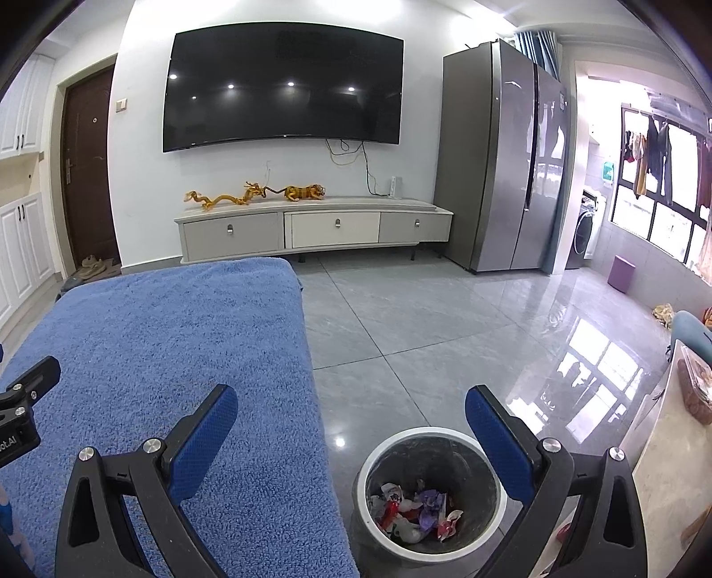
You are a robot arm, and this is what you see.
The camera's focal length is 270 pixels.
Could you estimate how far the spot at (413, 182) is from the camera? Use centimeters. Tell me briefly. -> Measured from the camera, the spot at (413, 182) is 191cm away.
depth of the spot at (483, 181)
Use centimeters. Use a full sentence. -> The z-distance from the camera to the spot at (483, 181) is 149cm.
Does the spot at (474, 115) appear deeper in the image than the spot at (146, 332)? Reply YES or NO. -> YES
what is distance between the spot at (474, 115) and the spot at (483, 181)
Use centimeters. Use a full sentence. -> The distance of the spot at (474, 115) from the spot at (483, 181) is about 49cm.
Depth reading at the spot at (182, 232)? Use centimeters. Use a full sentence. -> As far as I can tell, the spot at (182, 232) is 129cm from the camera.
I'd like the distance from the camera to the spot at (224, 325). Use centimeters. Tell me briefly. -> The camera is separated from the spot at (224, 325) by 33cm.
